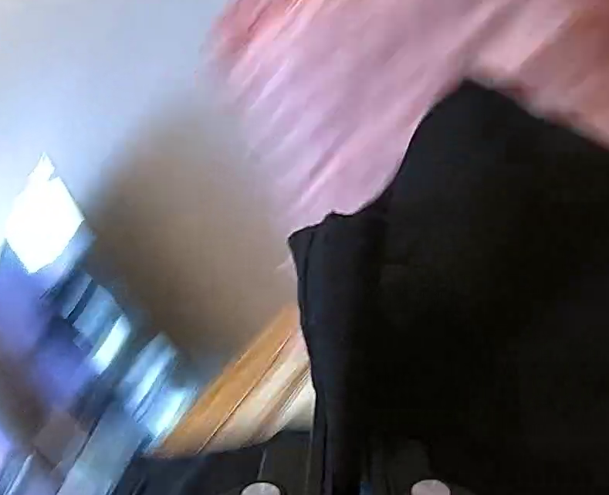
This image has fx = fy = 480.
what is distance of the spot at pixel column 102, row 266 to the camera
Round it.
46 in.
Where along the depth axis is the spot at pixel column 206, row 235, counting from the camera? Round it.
36 in.
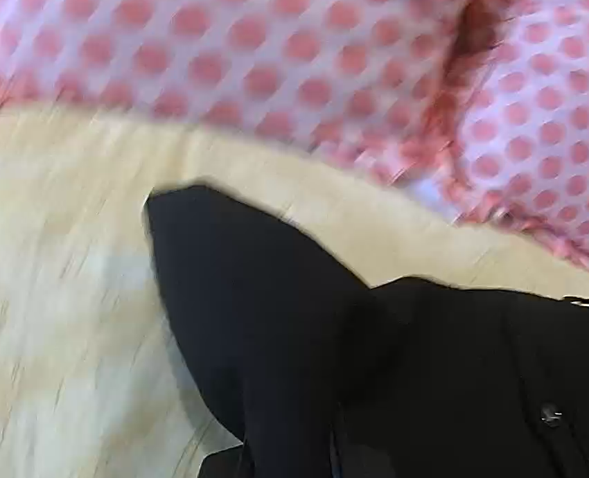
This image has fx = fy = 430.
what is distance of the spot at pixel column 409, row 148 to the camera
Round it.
15 in.
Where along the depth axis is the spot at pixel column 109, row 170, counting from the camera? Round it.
10 in.
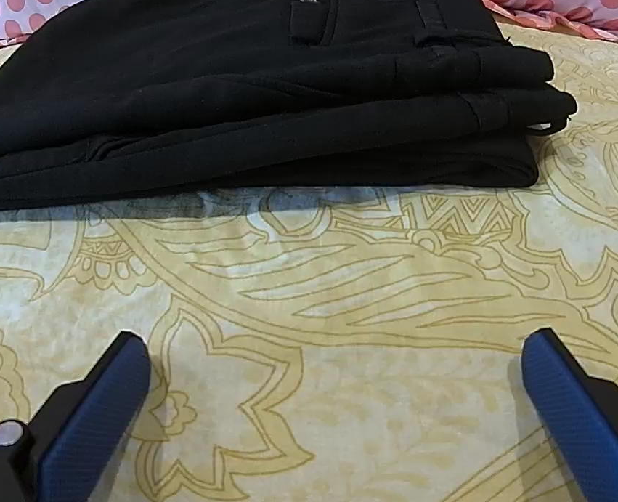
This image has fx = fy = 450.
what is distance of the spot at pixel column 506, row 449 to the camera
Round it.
4 in.
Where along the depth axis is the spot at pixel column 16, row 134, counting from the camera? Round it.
6 in.
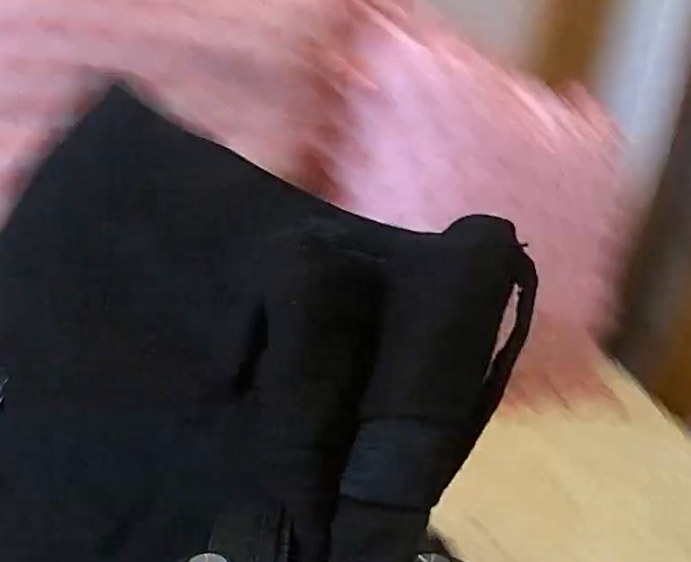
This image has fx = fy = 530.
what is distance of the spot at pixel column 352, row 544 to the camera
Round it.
3 in.
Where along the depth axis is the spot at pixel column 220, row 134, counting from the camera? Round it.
18 in.
